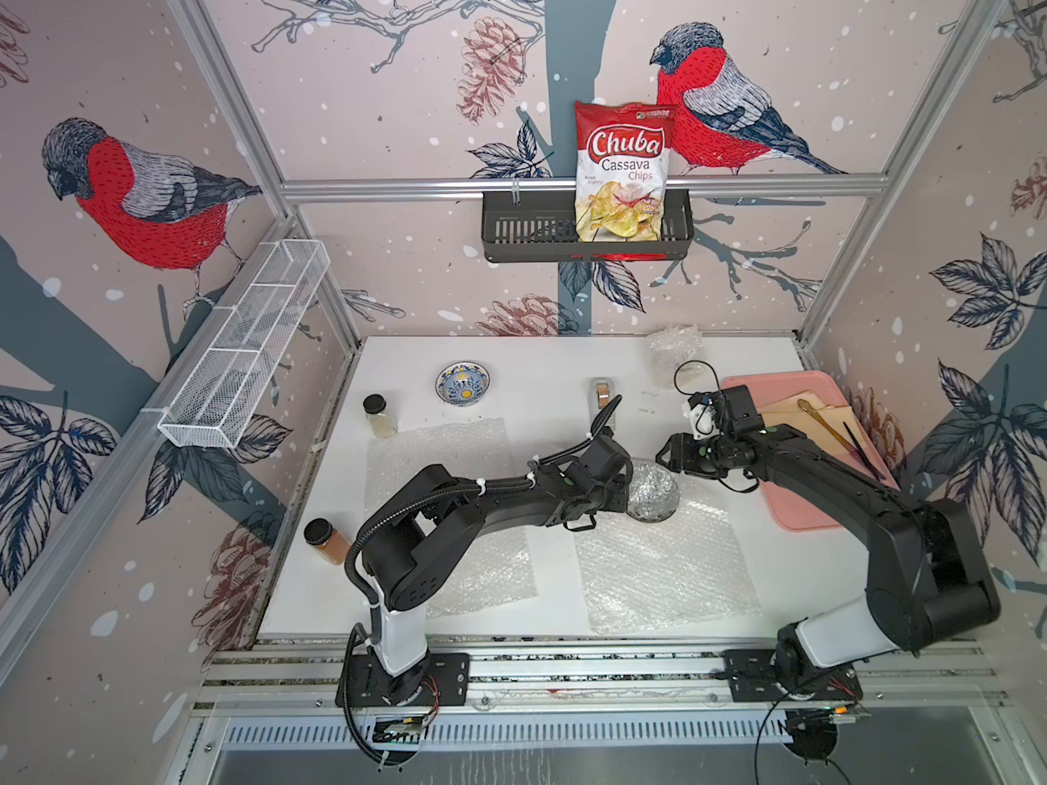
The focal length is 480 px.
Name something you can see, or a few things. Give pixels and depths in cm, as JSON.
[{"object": "blue yellow patterned bowl", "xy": [460, 383], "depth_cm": 111.9}, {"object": "gold spoon", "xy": [802, 403], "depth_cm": 107.9}, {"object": "glass jar black lid", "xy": [383, 426], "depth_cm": 102.1}]
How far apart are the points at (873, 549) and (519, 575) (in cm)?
56.9
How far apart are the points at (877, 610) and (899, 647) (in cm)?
3.3
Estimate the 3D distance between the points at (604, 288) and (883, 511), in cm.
81.1
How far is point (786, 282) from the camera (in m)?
1.157
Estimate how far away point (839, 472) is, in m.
0.554
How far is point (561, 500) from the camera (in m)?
0.646
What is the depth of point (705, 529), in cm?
89.0
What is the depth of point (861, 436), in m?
1.023
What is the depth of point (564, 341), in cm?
124.7
